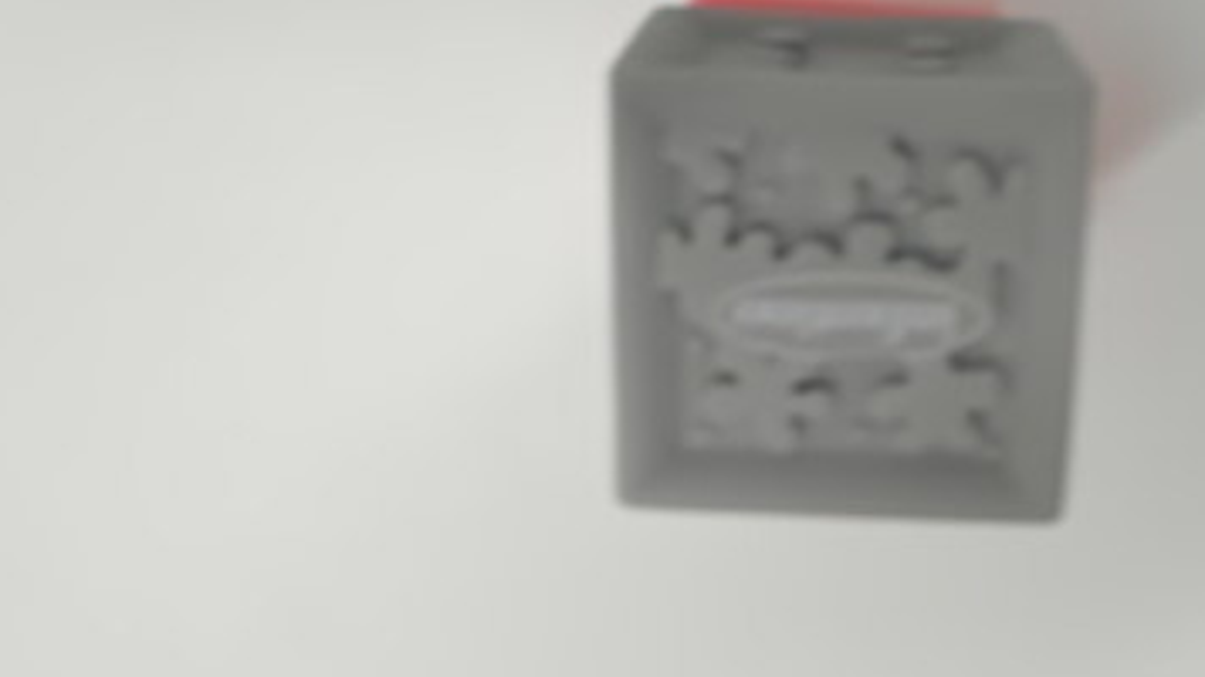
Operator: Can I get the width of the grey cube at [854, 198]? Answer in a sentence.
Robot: My estimate is 2 in.
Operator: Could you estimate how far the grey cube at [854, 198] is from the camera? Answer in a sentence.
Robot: That's 8 in.
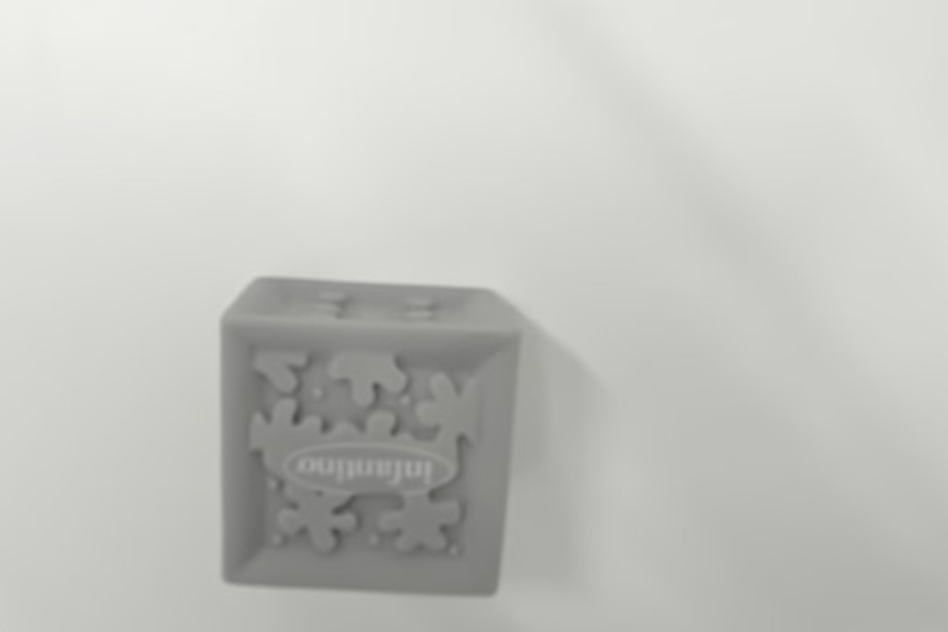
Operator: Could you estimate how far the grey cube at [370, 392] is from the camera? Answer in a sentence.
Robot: That's 7 in.
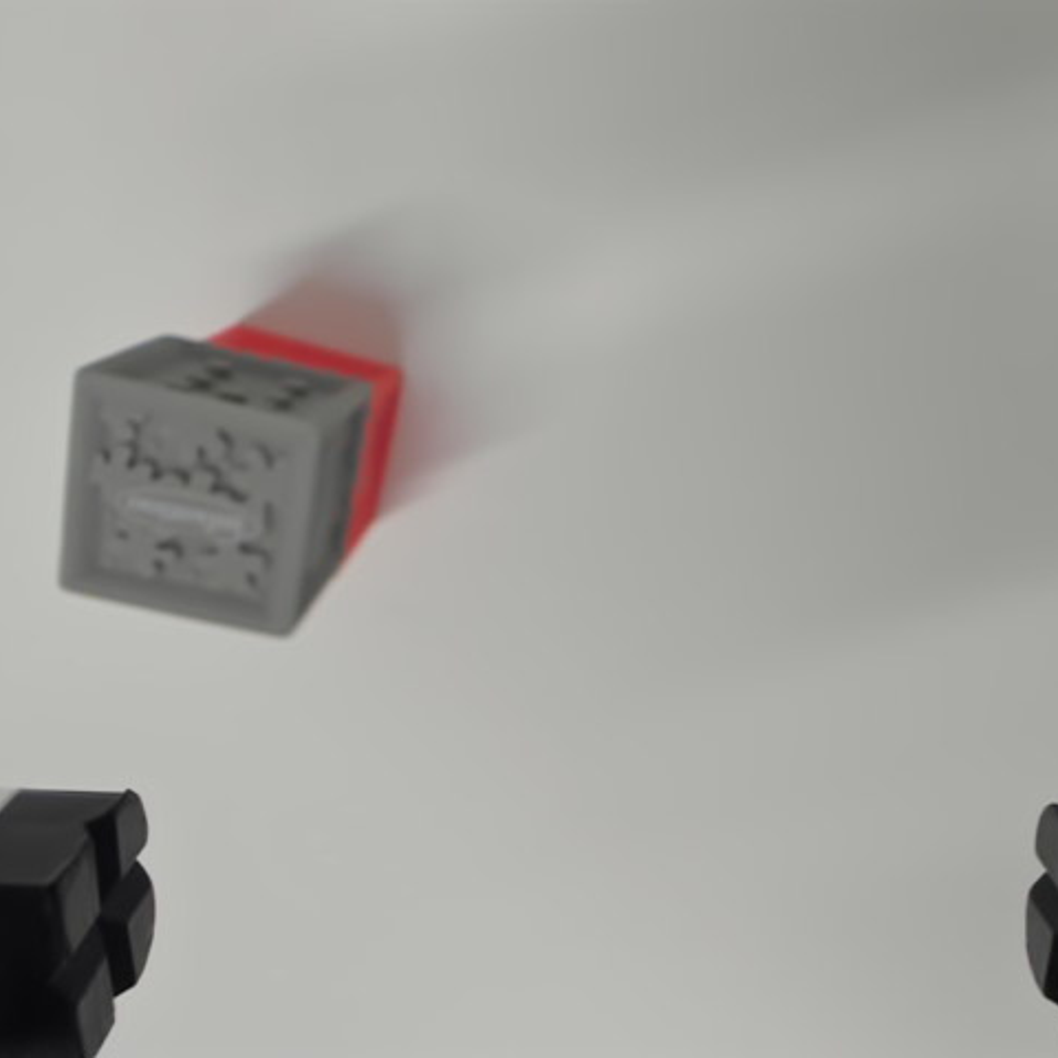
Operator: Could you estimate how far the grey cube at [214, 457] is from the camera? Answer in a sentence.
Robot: That's 10 in.
